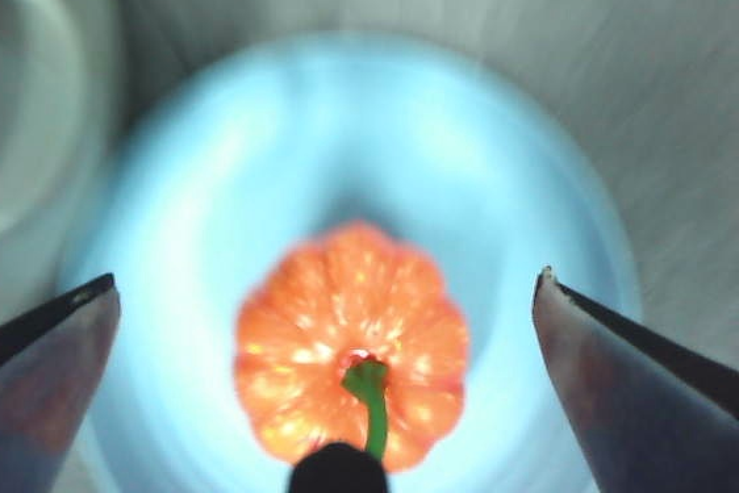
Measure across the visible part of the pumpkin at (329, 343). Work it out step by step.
Physical size ≈ 7.0 cm
Opposite edges: (236, 335), (468, 355)
Size in pixels = √((468 - 236)² + (355 - 335)²) = 233 px
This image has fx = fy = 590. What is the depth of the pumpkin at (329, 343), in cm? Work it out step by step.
Depth = focal length · physical size / size in pixels = 590 · 7.0 / 233 = 17.7 cm
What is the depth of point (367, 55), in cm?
22.0
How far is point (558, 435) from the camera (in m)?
0.217
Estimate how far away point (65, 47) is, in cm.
11.7
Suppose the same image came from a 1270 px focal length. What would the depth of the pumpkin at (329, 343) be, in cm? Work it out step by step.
Depth = focal length · physical size / size in pixels = 1270 · 7.0 / 233 = 38.2 cm
